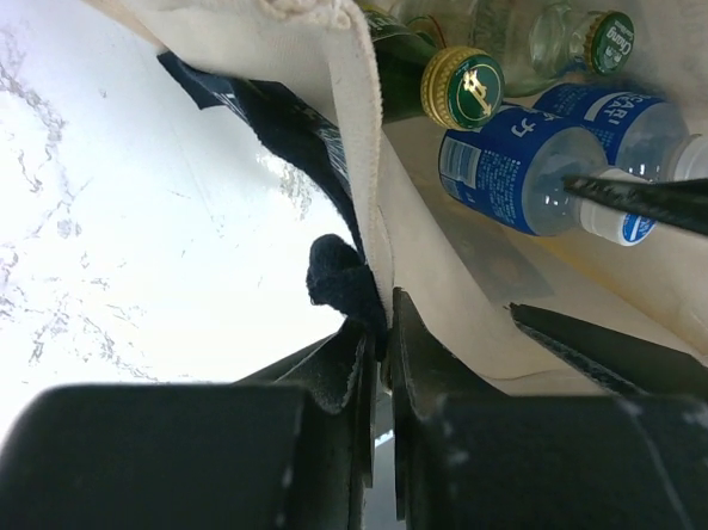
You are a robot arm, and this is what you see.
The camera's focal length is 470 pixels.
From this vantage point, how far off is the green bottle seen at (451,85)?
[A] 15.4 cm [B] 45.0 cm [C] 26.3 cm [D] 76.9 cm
A
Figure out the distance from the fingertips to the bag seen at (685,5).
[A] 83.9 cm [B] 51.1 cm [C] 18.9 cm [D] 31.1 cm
C
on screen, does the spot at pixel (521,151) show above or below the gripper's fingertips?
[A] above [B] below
A
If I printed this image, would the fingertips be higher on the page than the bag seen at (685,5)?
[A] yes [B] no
B
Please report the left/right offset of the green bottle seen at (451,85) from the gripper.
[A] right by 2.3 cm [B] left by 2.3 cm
A
